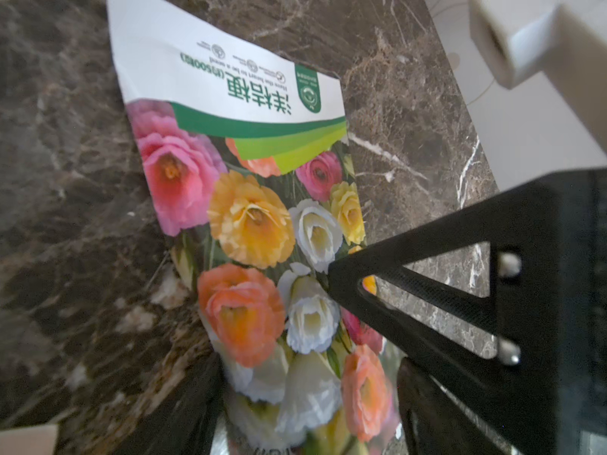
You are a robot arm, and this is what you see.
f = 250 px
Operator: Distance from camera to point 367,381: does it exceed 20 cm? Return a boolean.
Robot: False
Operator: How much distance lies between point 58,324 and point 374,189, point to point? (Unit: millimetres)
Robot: 157 mm.
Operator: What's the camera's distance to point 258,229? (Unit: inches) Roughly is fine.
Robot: 4 in.
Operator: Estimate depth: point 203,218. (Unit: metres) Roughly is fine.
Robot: 0.09 m.
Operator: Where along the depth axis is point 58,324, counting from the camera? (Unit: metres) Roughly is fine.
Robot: 0.08 m.
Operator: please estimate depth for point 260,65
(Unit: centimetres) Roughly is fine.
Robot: 13 cm.
